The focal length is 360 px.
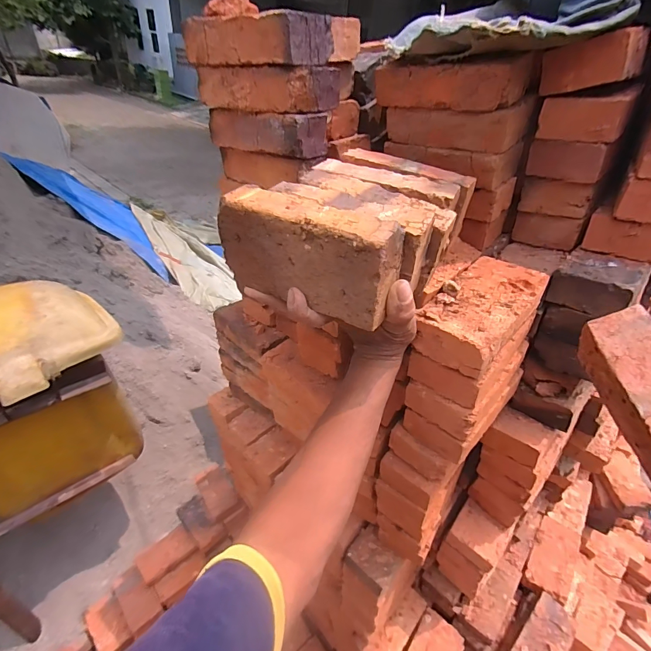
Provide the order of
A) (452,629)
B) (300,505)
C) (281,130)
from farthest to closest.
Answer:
(452,629) → (281,130) → (300,505)

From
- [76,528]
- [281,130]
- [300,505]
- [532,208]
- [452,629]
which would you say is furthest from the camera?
[76,528]

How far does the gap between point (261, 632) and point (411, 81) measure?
51.9cm

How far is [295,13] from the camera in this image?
32.4 centimetres

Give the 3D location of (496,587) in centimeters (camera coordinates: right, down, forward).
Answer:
(35.1, 53.8, 74.6)

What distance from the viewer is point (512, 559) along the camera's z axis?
0.791 m

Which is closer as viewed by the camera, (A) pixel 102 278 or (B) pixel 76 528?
(B) pixel 76 528

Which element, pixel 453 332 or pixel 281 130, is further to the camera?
pixel 281 130

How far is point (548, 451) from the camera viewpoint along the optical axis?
52.0 cm

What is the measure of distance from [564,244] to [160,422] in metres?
1.417

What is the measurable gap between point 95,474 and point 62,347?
382 mm

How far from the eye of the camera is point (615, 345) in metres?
0.272

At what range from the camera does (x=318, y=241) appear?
27.2 centimetres

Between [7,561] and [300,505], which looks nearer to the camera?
[300,505]

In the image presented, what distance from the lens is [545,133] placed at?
1.335 feet

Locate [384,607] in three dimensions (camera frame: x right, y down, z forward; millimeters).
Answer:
(102, 487, 627)

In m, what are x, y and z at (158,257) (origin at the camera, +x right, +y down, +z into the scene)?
(-1.102, -0.450, 2.393)

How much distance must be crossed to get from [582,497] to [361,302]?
37.15 inches

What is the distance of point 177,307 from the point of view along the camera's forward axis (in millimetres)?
2000

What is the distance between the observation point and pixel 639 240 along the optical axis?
0.409 meters

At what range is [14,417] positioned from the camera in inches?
26.09

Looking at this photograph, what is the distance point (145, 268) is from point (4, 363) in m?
1.706

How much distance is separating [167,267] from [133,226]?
1.335 ft
